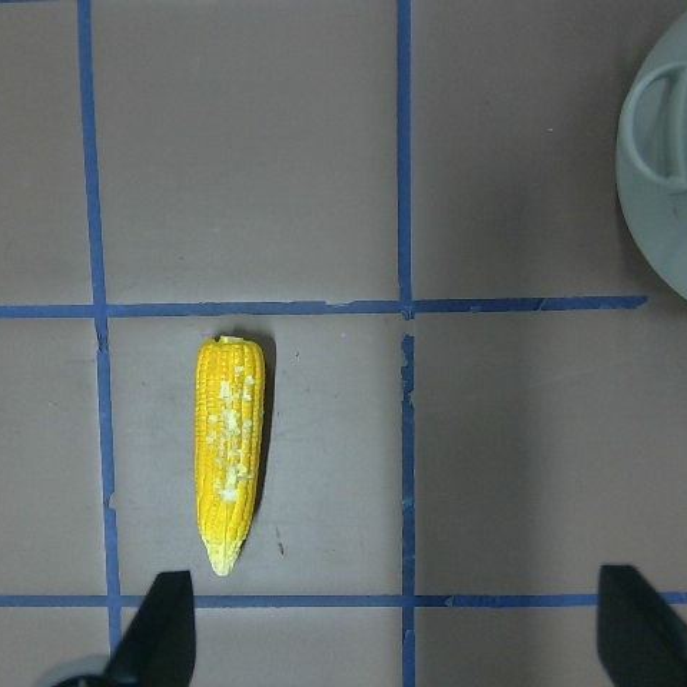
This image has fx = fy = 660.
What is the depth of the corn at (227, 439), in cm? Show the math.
Physical size ≈ 18.5 cm
Opposite edges: (222, 574), (232, 337)
Size in pixels = √((232 − 222)² + (574 − 337)²) = 237 px
Distance from the camera = focal length × physical size / size in pixels = 660 × 18.5 / 237 = 51.5 cm
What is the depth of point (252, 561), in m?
0.54
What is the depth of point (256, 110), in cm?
50.2
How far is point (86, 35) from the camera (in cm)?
49.9
